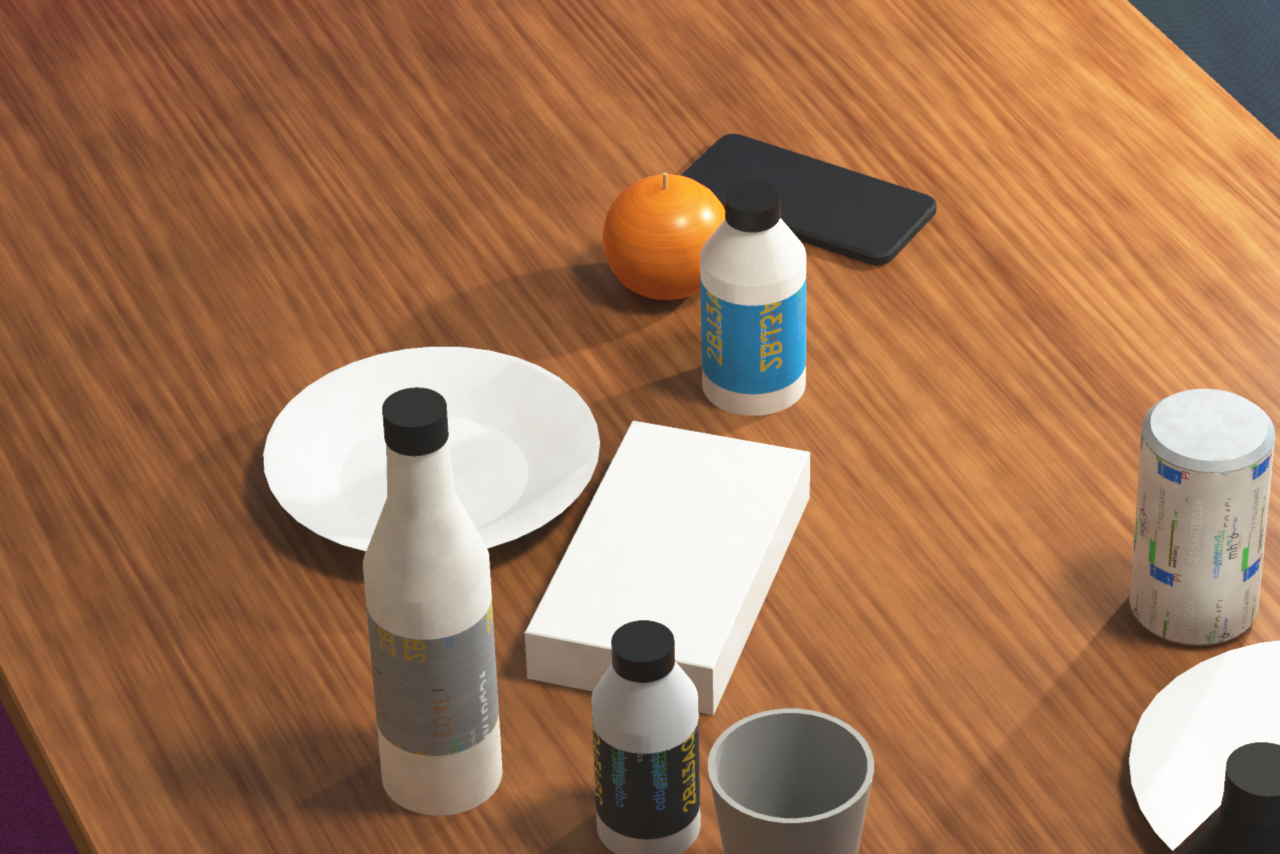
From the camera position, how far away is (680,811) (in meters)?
1.873

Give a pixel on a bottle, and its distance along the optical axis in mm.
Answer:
(430, 622), 1837 mm

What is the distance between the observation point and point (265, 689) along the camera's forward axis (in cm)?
199.1

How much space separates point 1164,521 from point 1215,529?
0.026 meters

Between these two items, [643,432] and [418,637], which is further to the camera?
[643,432]

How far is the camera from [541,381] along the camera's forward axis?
2.153 meters

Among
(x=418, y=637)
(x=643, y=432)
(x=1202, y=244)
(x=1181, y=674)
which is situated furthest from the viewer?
(x=1202, y=244)

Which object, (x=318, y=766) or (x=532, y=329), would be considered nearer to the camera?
(x=318, y=766)

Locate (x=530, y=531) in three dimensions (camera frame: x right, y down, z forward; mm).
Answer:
(-57, 55, 2049)

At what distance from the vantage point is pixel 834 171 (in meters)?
2.328

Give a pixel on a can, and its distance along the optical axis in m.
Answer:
[1201,516], 1.941 m

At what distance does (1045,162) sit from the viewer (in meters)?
2.344

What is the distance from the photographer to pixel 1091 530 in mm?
2074

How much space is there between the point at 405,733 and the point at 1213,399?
440mm

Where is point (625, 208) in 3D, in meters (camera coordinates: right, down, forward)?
(-0.008, -0.124, 2.212)

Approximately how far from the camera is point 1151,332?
2209 millimetres

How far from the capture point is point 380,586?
1.836m

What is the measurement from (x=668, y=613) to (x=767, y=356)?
0.692 feet

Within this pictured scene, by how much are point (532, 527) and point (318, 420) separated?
0.159 meters
